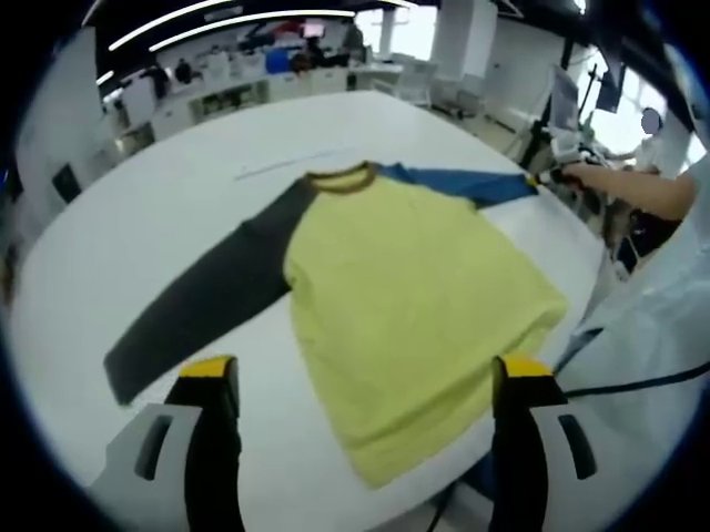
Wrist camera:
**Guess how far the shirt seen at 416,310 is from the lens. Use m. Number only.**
0.257

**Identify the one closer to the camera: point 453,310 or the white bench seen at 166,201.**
point 453,310

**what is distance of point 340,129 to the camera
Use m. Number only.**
0.579

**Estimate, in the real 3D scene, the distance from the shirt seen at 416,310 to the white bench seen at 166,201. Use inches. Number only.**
20.5

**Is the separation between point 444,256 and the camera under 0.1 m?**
no

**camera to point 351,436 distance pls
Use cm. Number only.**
17.0

